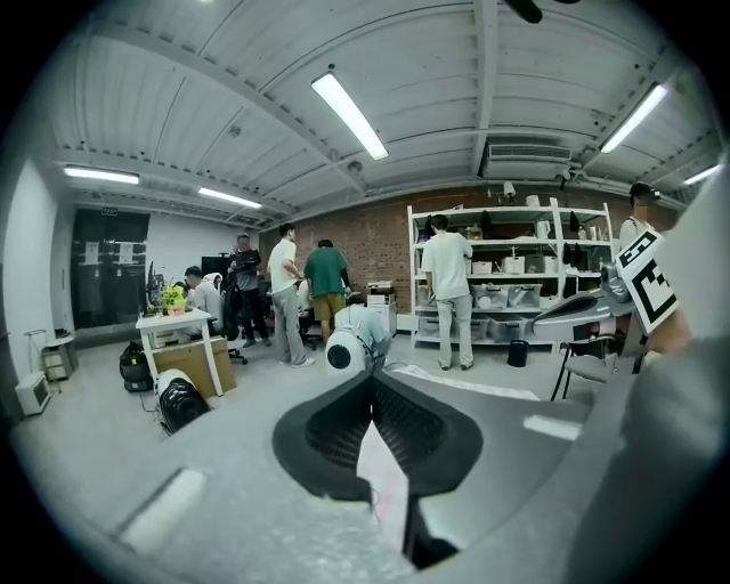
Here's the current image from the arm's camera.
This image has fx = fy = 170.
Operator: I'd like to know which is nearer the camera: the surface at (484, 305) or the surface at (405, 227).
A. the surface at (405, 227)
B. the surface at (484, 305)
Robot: B
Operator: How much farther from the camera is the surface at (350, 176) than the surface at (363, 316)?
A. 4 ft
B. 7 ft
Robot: A
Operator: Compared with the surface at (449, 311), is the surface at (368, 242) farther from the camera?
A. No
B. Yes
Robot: B
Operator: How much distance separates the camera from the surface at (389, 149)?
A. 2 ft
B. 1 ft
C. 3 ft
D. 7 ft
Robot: D
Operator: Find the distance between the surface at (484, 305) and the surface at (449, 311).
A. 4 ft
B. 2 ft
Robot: B
